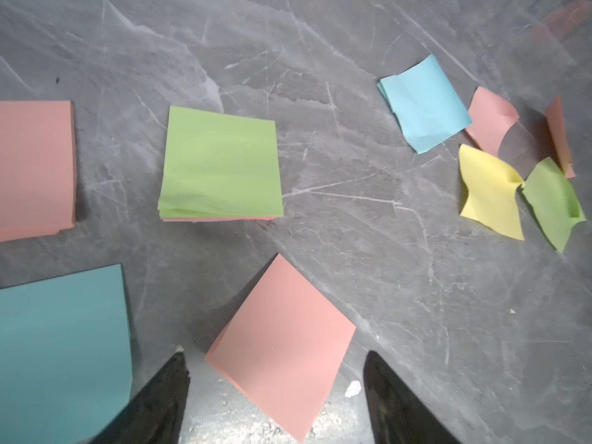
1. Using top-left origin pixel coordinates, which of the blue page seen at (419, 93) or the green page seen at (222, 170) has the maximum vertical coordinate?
the green page
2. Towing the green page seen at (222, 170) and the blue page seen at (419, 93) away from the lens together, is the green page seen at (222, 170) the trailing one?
yes
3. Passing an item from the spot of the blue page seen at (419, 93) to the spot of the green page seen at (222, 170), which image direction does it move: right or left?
left
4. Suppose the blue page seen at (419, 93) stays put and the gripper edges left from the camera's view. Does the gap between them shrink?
no
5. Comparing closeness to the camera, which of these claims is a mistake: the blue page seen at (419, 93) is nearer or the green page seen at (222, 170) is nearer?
the blue page is nearer
